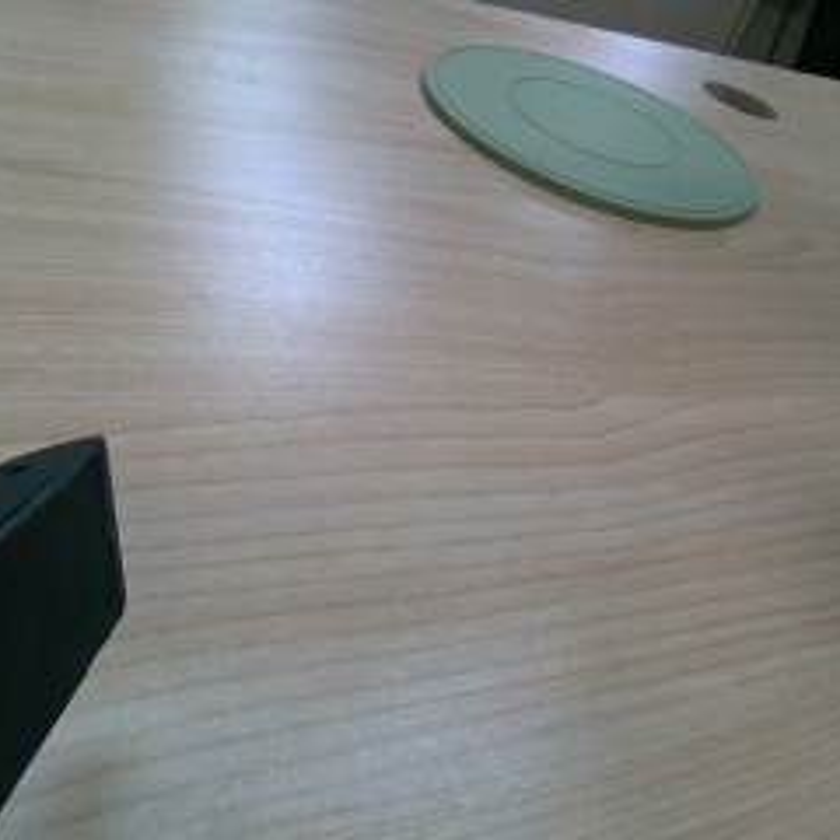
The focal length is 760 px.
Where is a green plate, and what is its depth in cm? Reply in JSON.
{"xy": [589, 134], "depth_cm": 32.9}
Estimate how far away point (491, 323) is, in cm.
21.5
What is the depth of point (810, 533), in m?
0.189
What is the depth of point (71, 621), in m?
0.079
